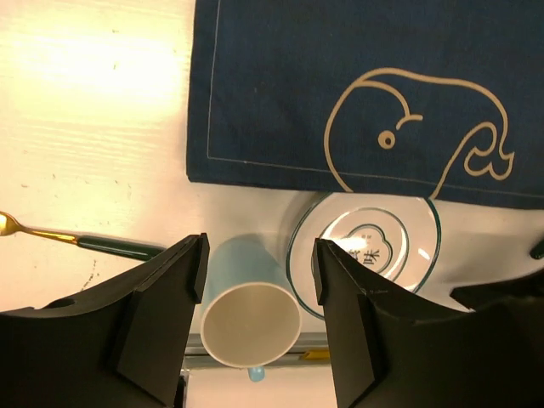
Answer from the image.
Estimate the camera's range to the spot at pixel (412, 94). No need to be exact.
0.33 m, roughly.
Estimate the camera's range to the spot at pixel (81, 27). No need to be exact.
0.26 m, roughly.
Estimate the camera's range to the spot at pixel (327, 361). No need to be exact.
0.43 m, roughly.
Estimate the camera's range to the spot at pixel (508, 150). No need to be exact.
0.37 m, roughly.
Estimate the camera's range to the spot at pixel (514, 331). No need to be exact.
0.03 m, roughly.
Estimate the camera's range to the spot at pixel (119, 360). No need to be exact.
0.07 m, roughly.
